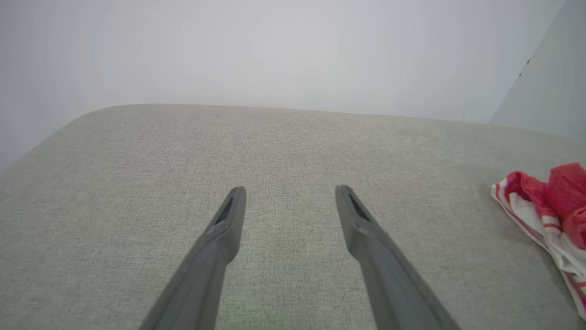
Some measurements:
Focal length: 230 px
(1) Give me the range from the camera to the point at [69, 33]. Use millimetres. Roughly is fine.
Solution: 446 mm.
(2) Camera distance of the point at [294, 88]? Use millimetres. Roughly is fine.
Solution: 570 mm.
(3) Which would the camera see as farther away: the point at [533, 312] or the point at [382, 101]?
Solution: The point at [382, 101].
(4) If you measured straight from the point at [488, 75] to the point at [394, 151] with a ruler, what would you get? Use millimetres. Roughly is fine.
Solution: 538 mm.
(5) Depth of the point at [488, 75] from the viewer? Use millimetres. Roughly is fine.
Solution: 605 mm.
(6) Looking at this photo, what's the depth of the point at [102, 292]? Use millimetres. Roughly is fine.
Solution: 154 mm.
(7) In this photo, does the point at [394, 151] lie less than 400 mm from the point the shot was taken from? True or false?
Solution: True.
